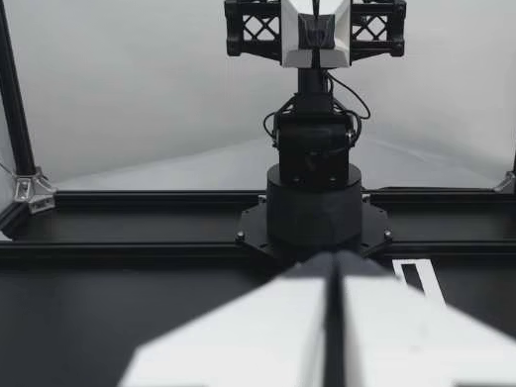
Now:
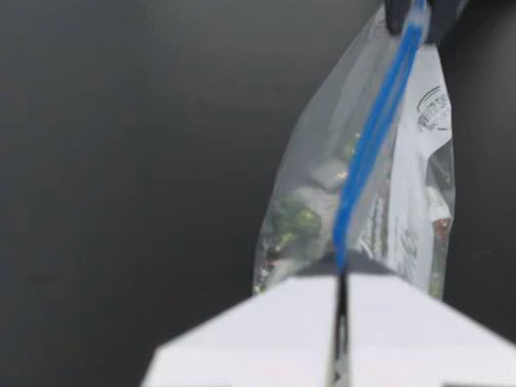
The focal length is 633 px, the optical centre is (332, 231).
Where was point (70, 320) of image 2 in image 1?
out of view
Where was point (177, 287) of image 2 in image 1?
out of view
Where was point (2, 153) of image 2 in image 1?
out of view
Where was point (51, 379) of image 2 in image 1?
out of view
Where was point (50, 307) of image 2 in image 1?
out of view
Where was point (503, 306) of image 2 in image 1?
out of view
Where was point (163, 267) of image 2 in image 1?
out of view
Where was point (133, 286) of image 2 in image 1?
out of view
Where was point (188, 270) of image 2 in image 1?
out of view
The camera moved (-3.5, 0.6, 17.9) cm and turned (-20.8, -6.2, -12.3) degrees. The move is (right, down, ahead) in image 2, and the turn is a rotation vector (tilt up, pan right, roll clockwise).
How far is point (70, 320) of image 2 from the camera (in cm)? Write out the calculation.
Same point in image 1: out of view, so can't triangulate
Depth: about 31.4 cm
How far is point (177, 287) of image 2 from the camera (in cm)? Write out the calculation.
Same point in image 1: out of view, so can't triangulate
Depth: about 33.1 cm
